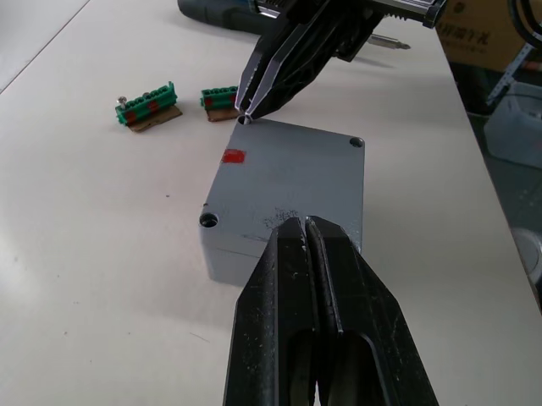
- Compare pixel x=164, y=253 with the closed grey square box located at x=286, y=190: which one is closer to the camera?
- the closed grey square box located at x=286, y=190
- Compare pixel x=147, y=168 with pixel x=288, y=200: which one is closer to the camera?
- pixel x=288, y=200
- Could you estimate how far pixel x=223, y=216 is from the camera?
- 14.6 centimeters
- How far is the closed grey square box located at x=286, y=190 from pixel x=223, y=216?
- 3.2 centimeters
